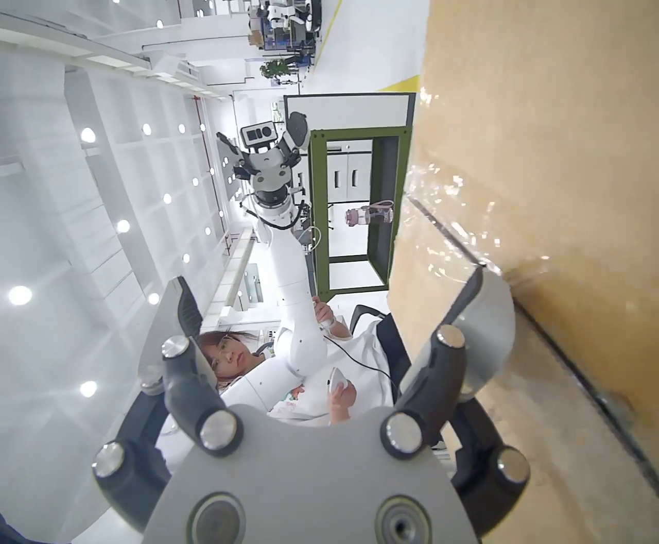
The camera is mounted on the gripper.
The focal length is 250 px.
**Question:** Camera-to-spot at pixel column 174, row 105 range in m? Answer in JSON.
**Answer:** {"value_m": 5.96}

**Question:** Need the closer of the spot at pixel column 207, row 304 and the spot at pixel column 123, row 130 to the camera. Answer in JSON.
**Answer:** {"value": "spot at pixel column 123, row 130"}

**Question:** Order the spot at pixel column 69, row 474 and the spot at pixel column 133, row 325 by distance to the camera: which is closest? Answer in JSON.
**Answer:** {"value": "spot at pixel column 69, row 474"}

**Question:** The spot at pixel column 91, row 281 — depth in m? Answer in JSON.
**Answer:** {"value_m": 3.74}

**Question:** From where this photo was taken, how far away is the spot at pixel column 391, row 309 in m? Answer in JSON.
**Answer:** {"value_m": 0.23}

